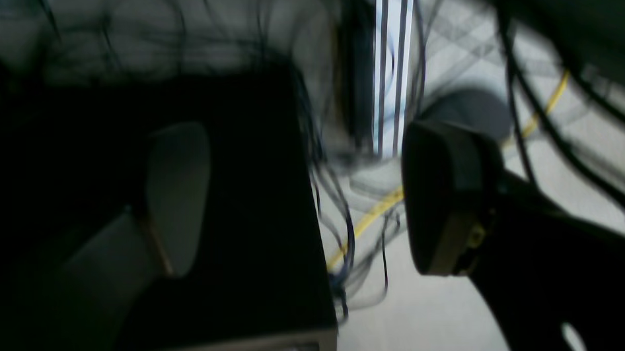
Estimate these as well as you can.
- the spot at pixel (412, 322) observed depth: 105.4cm.
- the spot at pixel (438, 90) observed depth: 73.0cm.
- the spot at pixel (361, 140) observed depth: 78.4cm.
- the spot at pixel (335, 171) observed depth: 82.7cm.
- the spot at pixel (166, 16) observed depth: 61.9cm.
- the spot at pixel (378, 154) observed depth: 80.6cm.
